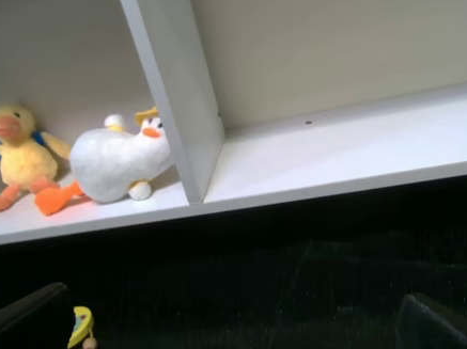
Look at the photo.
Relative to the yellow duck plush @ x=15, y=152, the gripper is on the right.
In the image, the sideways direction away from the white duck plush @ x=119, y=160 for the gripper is right.
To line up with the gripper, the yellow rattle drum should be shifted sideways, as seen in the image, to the right.
